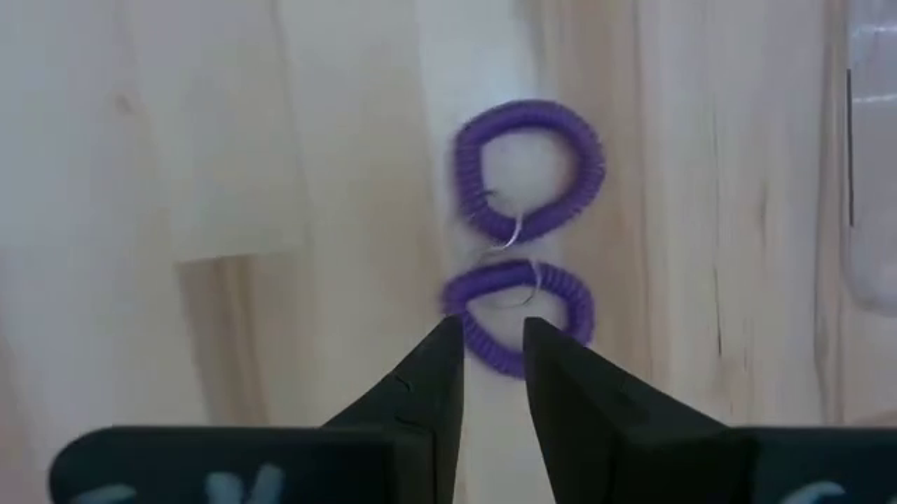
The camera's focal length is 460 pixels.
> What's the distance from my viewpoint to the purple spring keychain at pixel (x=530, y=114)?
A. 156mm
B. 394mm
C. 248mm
A
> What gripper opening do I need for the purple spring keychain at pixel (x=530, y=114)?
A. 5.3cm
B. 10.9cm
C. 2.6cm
A
